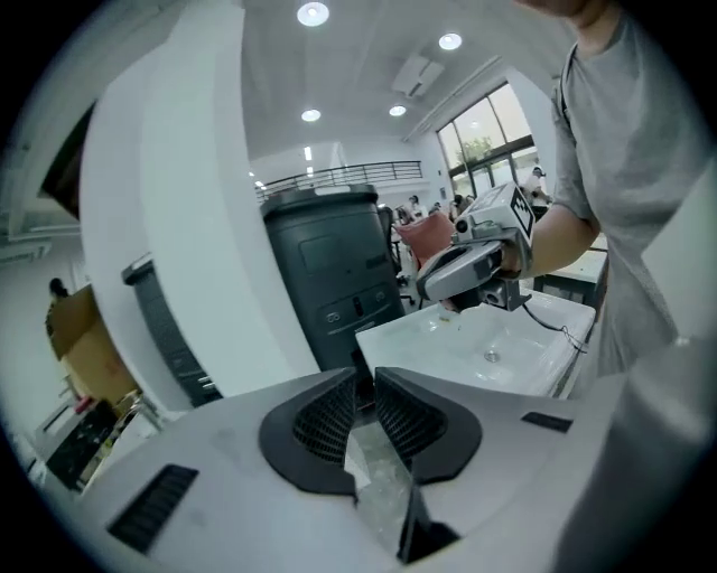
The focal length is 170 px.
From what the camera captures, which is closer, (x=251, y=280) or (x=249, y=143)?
(x=251, y=280)

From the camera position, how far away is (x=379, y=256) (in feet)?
2.41

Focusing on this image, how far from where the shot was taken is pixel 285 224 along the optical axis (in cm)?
53.6

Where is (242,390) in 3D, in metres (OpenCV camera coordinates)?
(-0.288, 0.253, 0.322)

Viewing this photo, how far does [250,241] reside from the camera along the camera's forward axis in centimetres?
34.3

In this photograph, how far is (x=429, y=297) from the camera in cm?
15.9

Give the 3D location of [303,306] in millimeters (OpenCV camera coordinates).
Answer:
(-218, 75, 609)

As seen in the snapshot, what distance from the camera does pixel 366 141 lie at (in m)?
5.45

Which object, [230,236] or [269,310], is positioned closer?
[230,236]

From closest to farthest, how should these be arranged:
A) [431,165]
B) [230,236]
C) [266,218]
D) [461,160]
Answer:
[230,236]
[266,218]
[461,160]
[431,165]

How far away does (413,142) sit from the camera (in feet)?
18.43

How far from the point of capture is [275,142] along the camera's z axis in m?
4.54

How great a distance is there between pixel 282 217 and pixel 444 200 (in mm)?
7371

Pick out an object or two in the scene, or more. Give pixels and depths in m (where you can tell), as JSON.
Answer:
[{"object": "basin", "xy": [392, 335]}, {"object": "dark cabinet", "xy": [335, 280], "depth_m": 0.648}]

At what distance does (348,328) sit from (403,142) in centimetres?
799.7

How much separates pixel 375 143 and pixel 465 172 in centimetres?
360.6

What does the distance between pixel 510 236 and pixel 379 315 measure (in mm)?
646

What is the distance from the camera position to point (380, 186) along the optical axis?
236.39 inches
